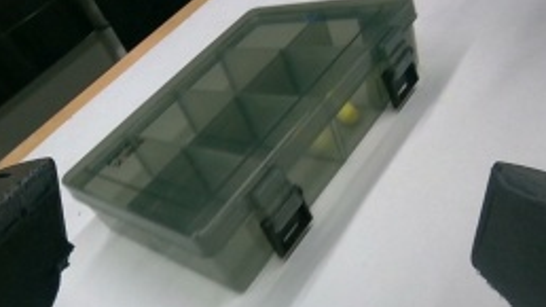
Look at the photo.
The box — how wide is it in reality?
Approximately 8 inches.
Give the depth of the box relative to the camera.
I'd estimate 11 inches.
